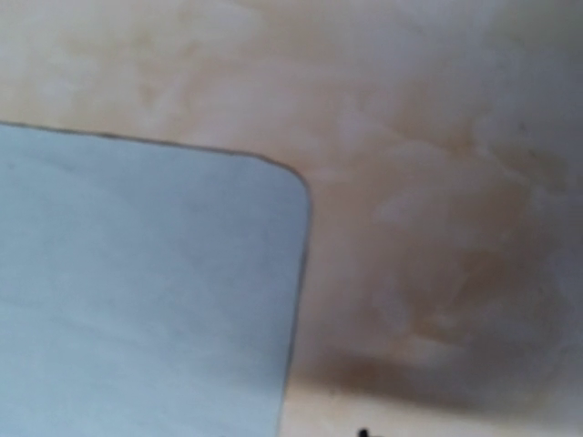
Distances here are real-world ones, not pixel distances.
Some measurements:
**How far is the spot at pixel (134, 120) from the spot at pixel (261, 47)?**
3.4 centimetres

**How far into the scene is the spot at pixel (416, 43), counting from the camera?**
8.9 centimetres

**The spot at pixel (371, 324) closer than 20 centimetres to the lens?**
yes

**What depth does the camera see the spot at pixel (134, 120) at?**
10.4 centimetres

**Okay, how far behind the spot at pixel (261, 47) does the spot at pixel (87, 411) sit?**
3.8 centimetres

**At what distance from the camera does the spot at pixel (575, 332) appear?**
9.8 centimetres

